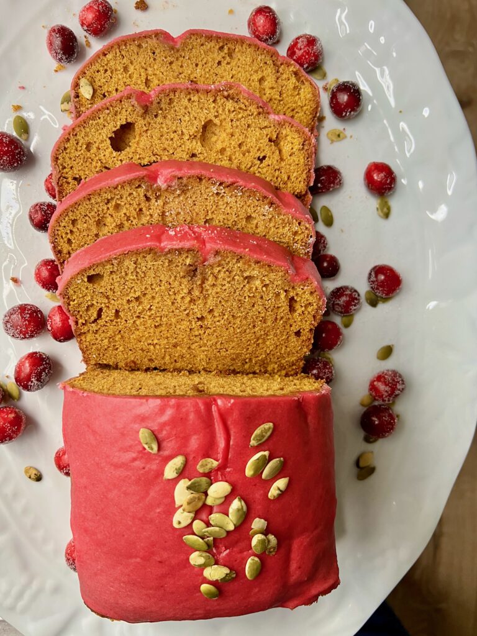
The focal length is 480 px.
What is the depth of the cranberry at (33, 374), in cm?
24.1
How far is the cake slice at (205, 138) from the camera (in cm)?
22.6
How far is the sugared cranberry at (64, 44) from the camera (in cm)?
24.5
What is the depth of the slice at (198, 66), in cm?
24.8
